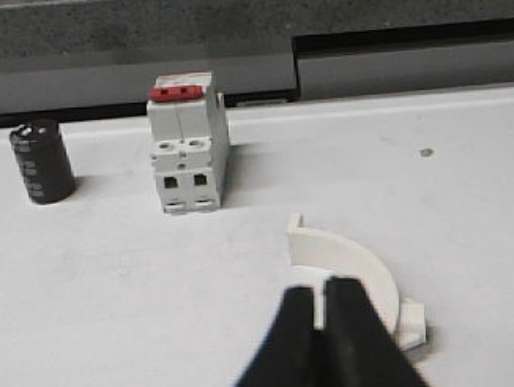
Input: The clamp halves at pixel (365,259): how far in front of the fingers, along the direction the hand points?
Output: 24.1 cm.
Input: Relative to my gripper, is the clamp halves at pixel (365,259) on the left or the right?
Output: Right.
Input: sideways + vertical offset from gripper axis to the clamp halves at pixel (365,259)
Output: Right 1.8 cm, down 12.5 cm.
